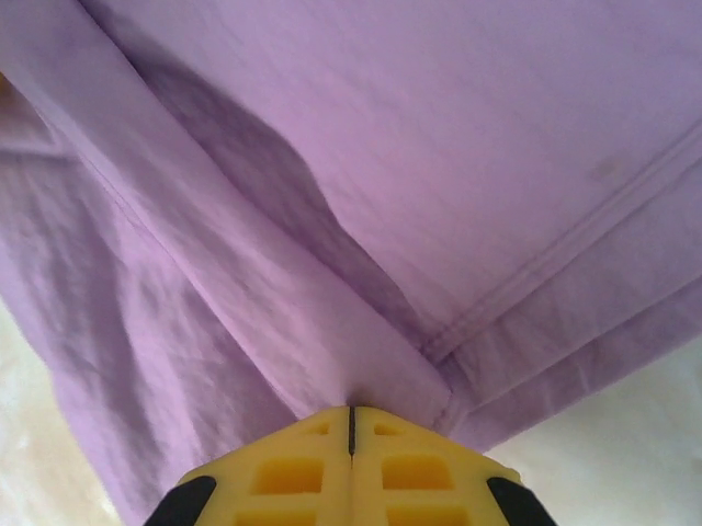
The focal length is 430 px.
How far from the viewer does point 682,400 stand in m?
0.090

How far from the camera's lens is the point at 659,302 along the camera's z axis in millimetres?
90

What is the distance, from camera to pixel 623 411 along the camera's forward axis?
9.4 cm

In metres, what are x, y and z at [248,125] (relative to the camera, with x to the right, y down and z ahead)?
(-0.027, -0.038, 0.113)

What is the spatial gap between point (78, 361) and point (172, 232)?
57 millimetres

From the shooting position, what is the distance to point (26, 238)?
131 mm

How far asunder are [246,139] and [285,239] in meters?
0.030

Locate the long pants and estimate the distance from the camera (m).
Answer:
(461, 122), 0.097 m

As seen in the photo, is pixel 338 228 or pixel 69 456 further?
pixel 69 456

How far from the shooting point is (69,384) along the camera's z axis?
132 mm

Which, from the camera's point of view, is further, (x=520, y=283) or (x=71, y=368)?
(x=71, y=368)

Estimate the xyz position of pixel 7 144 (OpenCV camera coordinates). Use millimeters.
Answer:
(-104, -37, 129)

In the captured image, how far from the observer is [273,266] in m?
0.106

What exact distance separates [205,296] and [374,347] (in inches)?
1.84

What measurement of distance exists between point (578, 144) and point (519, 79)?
0.019m

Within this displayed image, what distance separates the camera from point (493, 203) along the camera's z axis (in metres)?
0.098

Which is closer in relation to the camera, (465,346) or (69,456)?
(465,346)

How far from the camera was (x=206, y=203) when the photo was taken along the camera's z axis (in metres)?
0.109
